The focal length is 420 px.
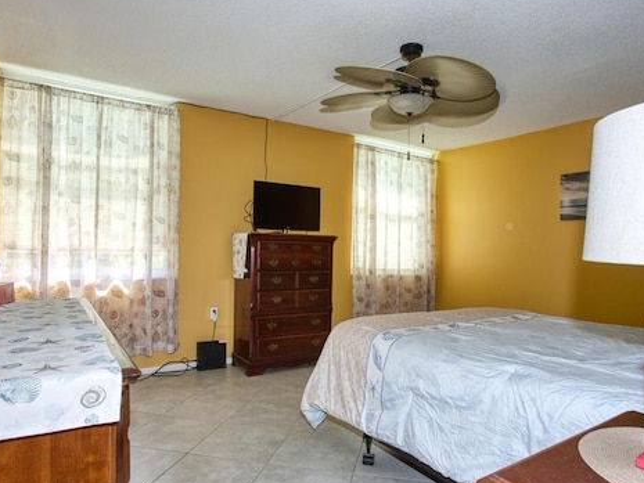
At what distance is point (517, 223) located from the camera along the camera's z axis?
4.52m

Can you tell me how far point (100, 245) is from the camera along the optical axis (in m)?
3.48

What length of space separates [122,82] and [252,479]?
9.95ft

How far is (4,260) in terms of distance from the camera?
315 cm

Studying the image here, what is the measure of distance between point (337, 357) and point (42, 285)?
238 cm

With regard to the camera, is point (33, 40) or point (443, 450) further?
point (33, 40)

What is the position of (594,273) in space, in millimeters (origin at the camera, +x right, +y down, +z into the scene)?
(2573, 303, 3846)

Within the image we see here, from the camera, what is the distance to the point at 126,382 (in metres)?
0.91

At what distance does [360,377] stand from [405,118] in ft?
5.77

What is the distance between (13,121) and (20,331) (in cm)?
265

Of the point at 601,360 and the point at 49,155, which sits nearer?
the point at 601,360

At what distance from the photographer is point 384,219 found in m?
4.96

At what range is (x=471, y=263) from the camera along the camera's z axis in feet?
16.5

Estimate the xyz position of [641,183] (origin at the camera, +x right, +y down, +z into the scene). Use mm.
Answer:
(464, -84, 593)

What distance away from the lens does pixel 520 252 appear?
4.48 metres

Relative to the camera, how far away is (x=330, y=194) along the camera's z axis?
4710mm

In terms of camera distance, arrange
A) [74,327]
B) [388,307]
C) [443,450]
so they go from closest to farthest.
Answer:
[74,327], [443,450], [388,307]

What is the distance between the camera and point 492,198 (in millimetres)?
4802

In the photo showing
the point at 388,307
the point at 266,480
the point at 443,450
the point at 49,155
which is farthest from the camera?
the point at 388,307

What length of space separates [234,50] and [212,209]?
1.64 meters

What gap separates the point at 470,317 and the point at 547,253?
2112 millimetres

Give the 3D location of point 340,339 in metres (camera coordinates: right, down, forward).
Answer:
(0.10, 0.55, 2.33)

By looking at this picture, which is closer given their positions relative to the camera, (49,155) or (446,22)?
(446,22)
